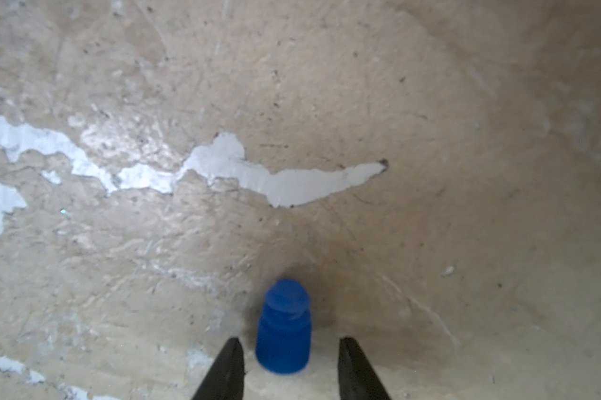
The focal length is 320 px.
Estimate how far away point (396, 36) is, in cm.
7.6
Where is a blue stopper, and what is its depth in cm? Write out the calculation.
Location: (286, 325)
Endpoints: (258, 324), (311, 329)
Size in pixels = √((311 - 258)² + (329 - 324)²) = 53 px
True size ≈ 1.5 cm
Distance = focal length × true size / size in pixels = 320 × 1.5 / 53 = 9.1 cm
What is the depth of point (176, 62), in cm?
7.8
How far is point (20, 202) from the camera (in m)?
0.089
